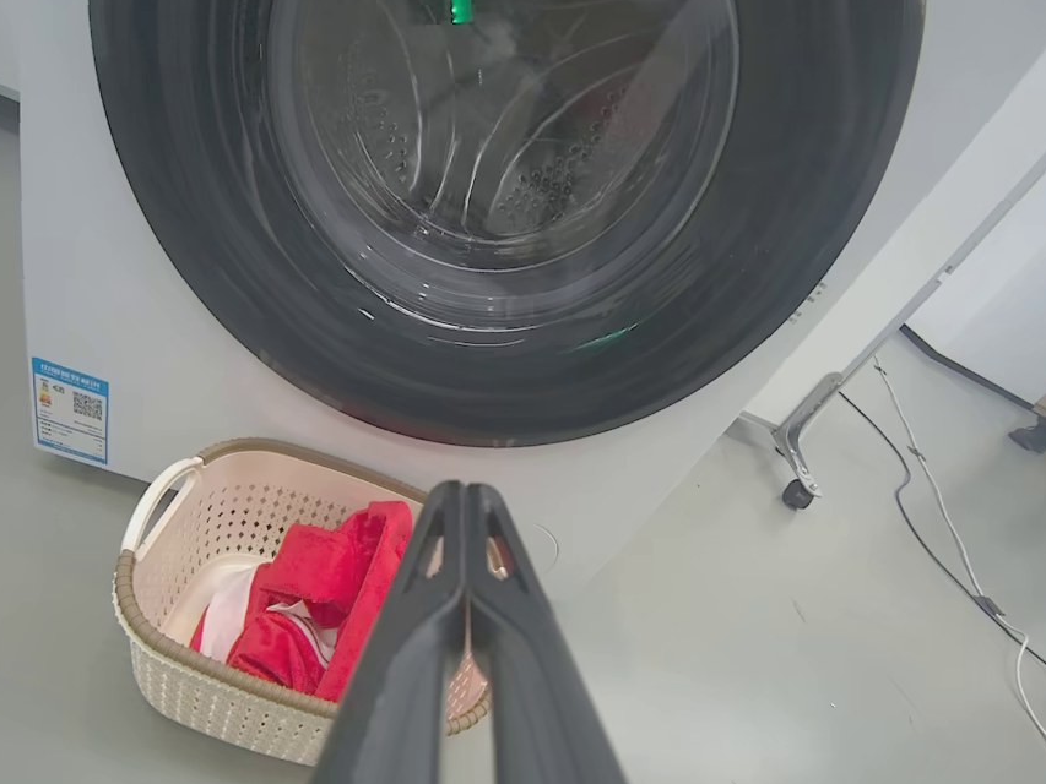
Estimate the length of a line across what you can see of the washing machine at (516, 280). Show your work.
Physical span: about 54.9 cm
Opposite edges: (25, 280), (820, 280)
Span in pixels = 820 - 25 = 795 px
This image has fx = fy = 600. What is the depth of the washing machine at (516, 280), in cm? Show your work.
Distance from the camera = focal length * physical span / span in pixels = 600 * 54.9 / 795 = 41.4 cm
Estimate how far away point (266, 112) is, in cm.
36.2
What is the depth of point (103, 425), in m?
0.510
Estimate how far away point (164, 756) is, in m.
0.411
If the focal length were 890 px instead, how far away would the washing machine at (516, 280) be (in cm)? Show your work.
Distance from the camera = focal length * physical span / span in pixels = 890 * 54.9 / 795 = 61.5 cm
